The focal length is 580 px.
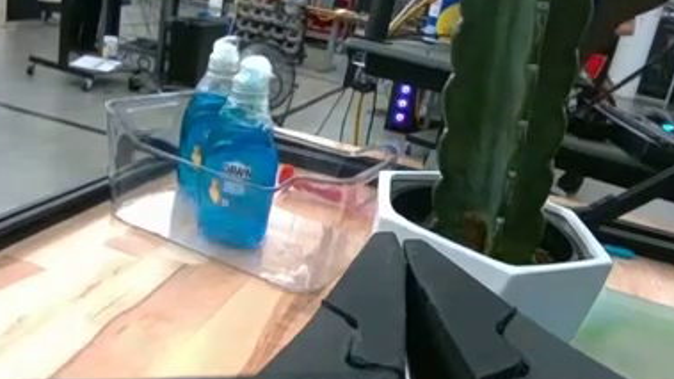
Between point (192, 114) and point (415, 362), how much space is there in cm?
45.0

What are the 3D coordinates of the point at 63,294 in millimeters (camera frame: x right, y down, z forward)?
(-189, 72, 405)

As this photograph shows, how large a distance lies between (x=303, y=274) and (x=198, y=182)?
0.401ft

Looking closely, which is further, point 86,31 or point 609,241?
point 86,31

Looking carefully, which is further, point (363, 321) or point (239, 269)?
point (239, 269)

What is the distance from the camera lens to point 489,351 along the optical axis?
0.07 m

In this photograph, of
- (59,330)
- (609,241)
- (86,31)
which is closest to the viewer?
(59,330)

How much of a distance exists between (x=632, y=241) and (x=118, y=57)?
3.39 metres

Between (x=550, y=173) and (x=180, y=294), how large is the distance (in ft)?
0.89

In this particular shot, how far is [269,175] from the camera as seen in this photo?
1.606 feet

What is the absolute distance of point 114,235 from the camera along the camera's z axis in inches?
19.25

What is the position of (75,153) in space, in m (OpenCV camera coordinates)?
(-1.139, -0.157, 2.534)

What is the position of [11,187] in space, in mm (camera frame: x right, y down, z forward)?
(-1225, -8, 2198)

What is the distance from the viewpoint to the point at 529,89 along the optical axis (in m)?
0.28

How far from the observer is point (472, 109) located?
29.3 cm

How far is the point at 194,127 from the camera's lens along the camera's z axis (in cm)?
50.4

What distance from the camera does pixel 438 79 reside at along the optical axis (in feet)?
3.19

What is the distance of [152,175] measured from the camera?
1.717 feet

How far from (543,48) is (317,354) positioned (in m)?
0.25

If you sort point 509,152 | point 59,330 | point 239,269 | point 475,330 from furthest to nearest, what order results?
point 239,269 > point 59,330 > point 509,152 > point 475,330

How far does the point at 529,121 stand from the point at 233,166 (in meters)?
0.27

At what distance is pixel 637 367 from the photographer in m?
0.43
